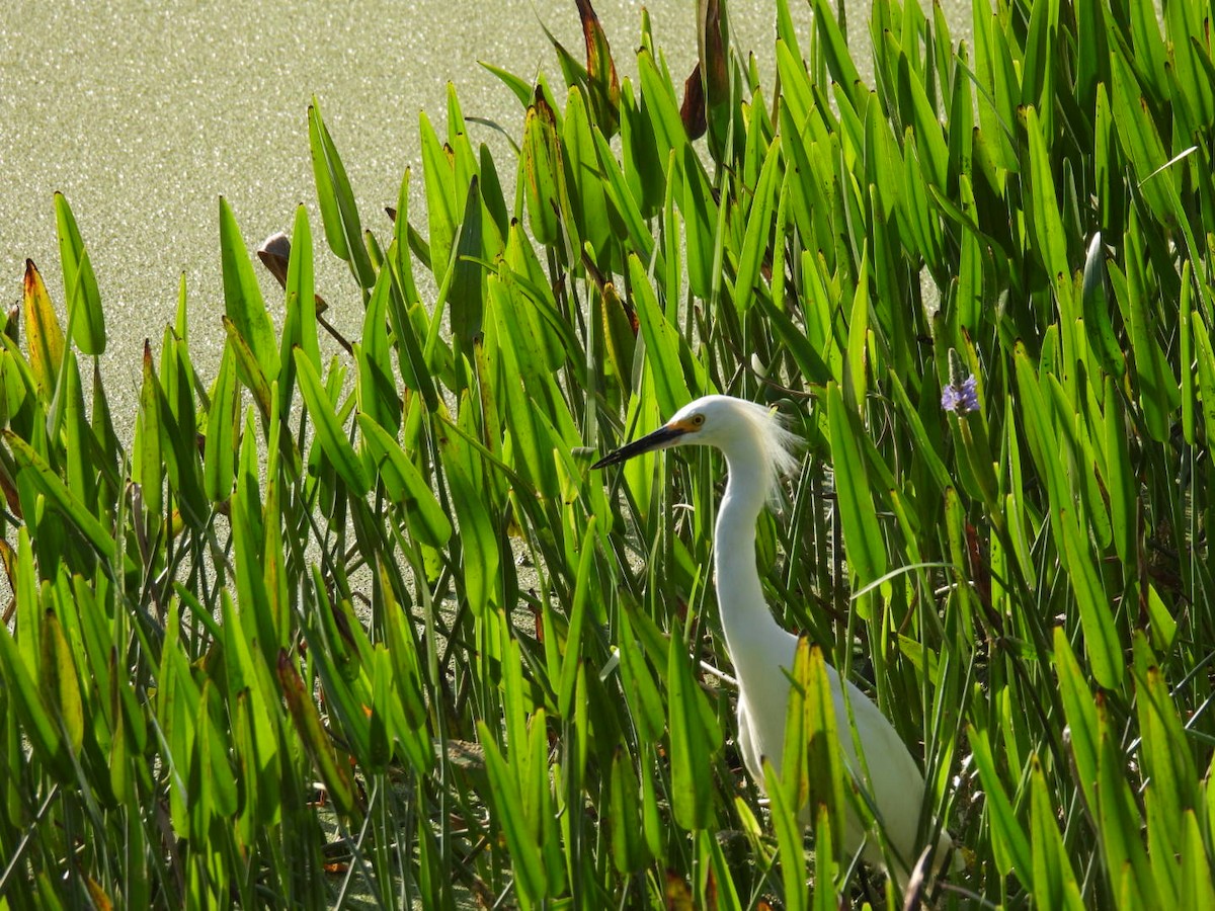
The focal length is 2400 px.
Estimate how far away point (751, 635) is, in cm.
199.3
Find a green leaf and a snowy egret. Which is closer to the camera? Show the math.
Green leaf: pixel (855, 492), depth: about 167.5 cm
Snowy egret: pixel (773, 643), depth: about 200.4 cm
Comparison: 167.5 < 200.4
Closer: green leaf
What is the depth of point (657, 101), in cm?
210.0
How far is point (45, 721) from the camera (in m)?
1.562
